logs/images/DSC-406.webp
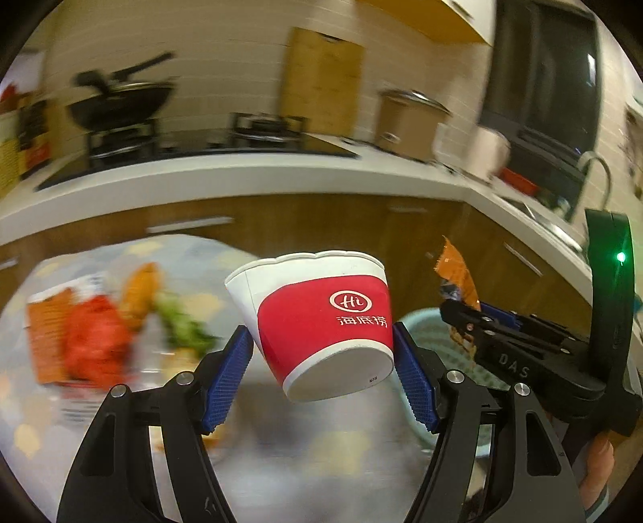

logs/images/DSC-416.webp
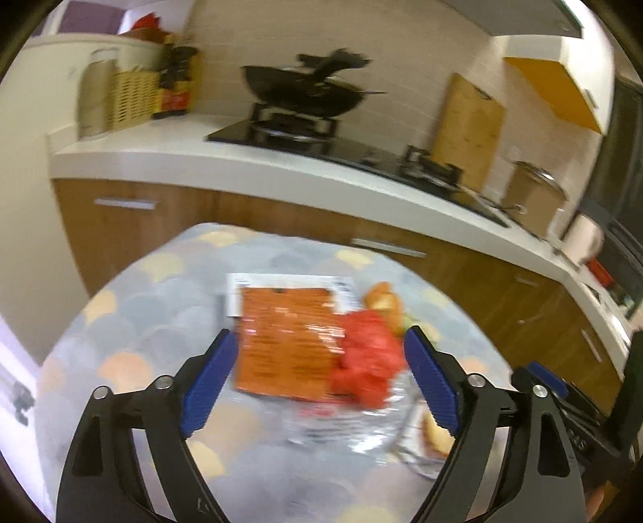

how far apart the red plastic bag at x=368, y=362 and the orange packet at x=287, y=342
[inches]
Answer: 2.6
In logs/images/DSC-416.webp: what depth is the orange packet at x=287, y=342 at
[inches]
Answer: 7.2
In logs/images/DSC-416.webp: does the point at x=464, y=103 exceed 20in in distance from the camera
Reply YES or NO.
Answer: YES.
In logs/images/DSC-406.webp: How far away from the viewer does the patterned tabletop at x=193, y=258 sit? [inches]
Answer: 12.1
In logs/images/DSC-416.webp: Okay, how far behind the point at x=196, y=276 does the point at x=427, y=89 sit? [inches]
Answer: 17.3
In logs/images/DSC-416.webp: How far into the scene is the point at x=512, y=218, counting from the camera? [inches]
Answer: 28.2
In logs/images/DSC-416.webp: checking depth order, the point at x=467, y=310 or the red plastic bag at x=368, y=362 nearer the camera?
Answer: red plastic bag at x=368, y=362
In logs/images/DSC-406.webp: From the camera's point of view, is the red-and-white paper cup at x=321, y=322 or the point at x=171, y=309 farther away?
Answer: point at x=171, y=309
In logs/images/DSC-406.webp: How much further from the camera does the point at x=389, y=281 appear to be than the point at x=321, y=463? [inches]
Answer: 23.8
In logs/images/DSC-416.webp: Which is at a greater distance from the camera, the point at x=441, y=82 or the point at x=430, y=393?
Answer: point at x=441, y=82
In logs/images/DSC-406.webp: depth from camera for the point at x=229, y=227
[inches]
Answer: 16.0
